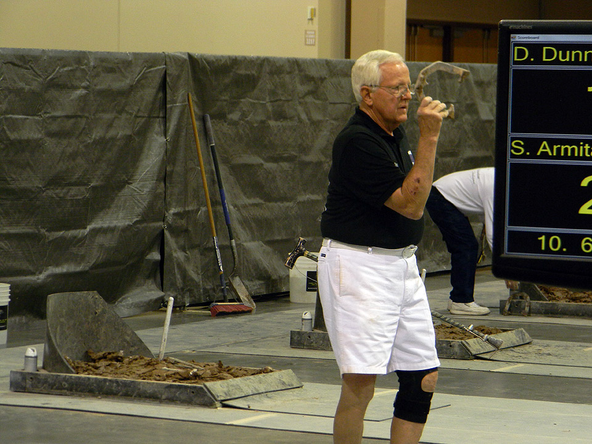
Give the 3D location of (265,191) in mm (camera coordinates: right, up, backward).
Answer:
(-329, 329, -22437)

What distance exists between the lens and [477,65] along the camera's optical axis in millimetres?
28969

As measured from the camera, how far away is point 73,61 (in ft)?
60.2

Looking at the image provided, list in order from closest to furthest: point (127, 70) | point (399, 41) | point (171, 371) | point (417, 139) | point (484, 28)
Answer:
point (171, 371) → point (127, 70) → point (417, 139) → point (399, 41) → point (484, 28)

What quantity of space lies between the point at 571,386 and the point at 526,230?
948cm

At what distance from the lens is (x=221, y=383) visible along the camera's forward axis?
484 inches

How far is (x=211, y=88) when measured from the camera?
69.2 feet

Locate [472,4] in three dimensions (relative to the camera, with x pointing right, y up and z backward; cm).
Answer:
(382, 472, -4525)

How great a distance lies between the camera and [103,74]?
18969mm

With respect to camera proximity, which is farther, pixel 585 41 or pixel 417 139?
pixel 417 139

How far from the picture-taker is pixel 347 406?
8.38 m

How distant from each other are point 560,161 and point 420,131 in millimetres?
3641

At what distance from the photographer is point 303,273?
72.5ft

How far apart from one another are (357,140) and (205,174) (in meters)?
12.6

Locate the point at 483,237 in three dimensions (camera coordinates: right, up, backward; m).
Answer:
(1.79, -0.15, -19.98)

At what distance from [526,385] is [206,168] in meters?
7.89

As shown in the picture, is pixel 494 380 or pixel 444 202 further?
pixel 444 202

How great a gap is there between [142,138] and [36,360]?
727 cm

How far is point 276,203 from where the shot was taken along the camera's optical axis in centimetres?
2273

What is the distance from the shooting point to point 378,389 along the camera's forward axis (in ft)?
43.6

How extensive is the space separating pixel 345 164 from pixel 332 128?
1556 centimetres

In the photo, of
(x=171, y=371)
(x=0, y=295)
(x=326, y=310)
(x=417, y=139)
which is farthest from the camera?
(x=417, y=139)

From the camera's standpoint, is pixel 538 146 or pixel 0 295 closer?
pixel 538 146
